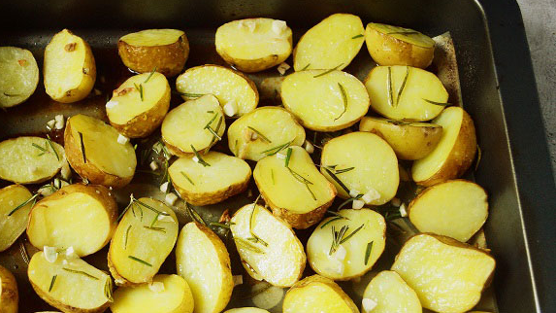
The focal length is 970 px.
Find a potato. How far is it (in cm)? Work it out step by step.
Position in the image: (444, 272)
Opposite edges: (397, 255), (484, 287)
Size in pixels = √((484 - 397)² + (287 - 255)²) = 93 px
Actual size ≈ 5.5 cm
Distance from the camera = focal length × actual size / size in pixels = 970 × 5.5 / 93 = 57.4 cm
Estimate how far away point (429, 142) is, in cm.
59.9
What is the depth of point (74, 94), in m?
0.623
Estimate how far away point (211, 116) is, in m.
0.609
